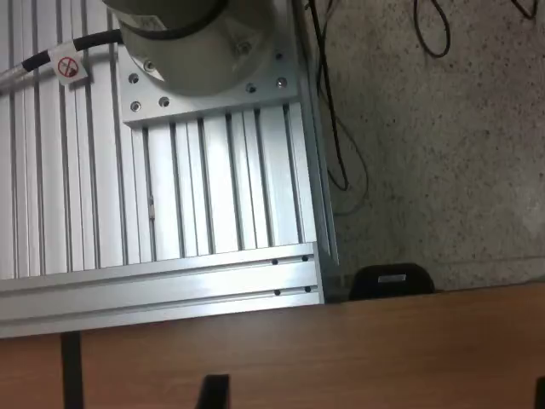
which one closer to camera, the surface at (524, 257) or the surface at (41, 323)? The surface at (41, 323).
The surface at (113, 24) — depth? Around 23 inches.
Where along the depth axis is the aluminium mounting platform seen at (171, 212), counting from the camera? Around 21 inches.
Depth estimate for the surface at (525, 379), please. Around 20 inches.
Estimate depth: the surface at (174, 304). Around 20 inches.
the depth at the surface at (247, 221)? Around 21 inches.
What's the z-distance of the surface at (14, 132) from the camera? Around 23 inches.
